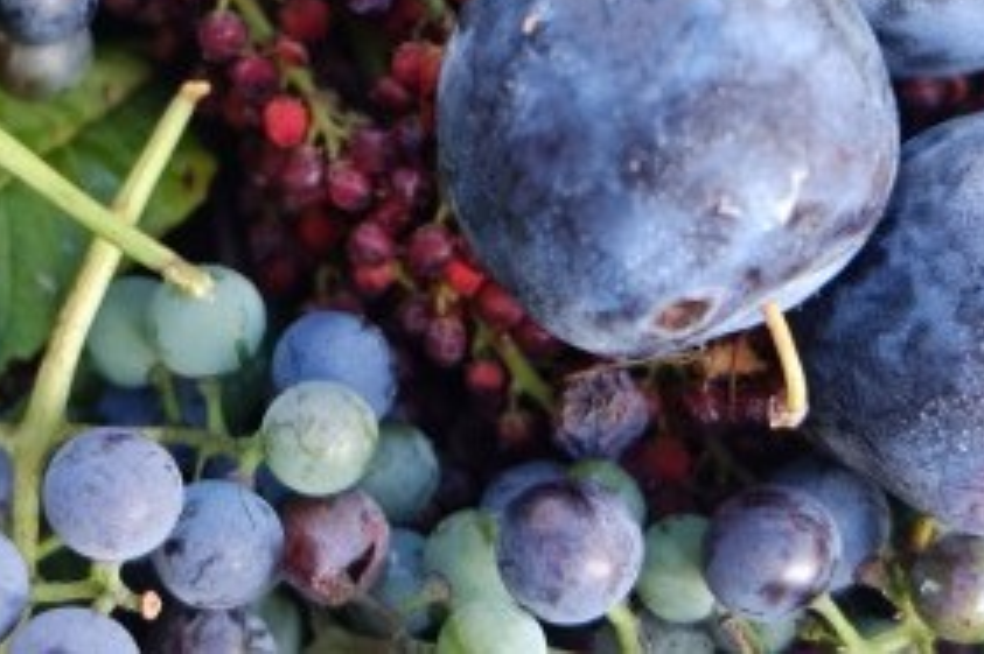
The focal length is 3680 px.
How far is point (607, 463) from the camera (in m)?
0.333
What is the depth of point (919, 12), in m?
0.335
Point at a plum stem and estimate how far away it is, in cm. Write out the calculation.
Position in the image: (786, 368)
Endpoints: (772, 302), (796, 424)
Span in pixels = sqrt((796 - 772)**2 + (424 - 302)**2) = 124 px
True span ~ 1.1 cm
Distance = focal length * true span / span in pixels = 3680 * 1.1 / 124 = 32.6 cm
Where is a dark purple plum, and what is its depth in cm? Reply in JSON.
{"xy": [663, 117], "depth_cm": 29.8}
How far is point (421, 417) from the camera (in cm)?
35.3
